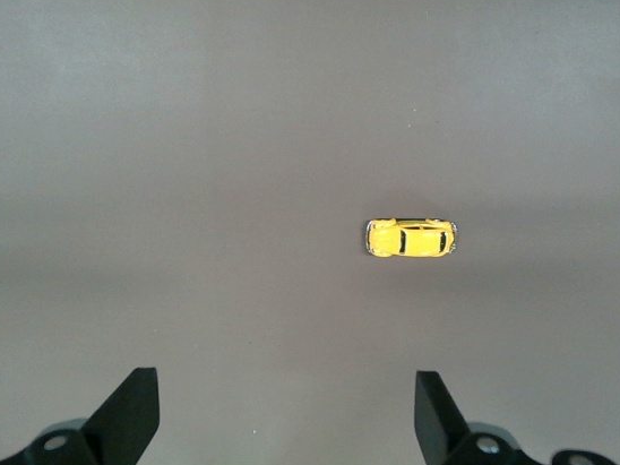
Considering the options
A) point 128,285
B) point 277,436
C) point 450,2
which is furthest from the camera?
point 277,436

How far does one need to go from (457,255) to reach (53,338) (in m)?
0.552

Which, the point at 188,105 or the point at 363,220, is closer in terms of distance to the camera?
the point at 188,105

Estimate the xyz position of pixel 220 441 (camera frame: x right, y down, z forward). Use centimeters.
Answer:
(-13.0, 30.3, 64.1)

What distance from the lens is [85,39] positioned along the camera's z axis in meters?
0.501

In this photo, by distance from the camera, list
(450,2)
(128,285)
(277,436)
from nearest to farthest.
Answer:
(450,2) < (128,285) < (277,436)

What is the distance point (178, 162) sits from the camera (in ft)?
1.762

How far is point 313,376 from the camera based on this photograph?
0.613 m

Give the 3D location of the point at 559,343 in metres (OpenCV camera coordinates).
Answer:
(0.346, 0.154, 0.599)

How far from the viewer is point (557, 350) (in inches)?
23.69

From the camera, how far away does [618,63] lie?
505 mm

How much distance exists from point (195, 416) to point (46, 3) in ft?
1.824

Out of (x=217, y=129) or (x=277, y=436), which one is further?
(x=277, y=436)

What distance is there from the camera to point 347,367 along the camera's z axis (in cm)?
61.0

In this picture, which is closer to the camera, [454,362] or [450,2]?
[450,2]

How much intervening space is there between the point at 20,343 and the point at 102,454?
594mm

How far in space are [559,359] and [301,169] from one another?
1.464 feet

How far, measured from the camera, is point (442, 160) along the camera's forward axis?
0.536m

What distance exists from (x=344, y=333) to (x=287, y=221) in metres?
0.173

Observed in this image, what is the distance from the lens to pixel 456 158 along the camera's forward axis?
21.10 inches

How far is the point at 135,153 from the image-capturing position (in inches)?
21.03

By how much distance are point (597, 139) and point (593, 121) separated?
24mm

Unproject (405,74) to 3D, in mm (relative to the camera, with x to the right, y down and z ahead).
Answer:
(113, -187, 510)
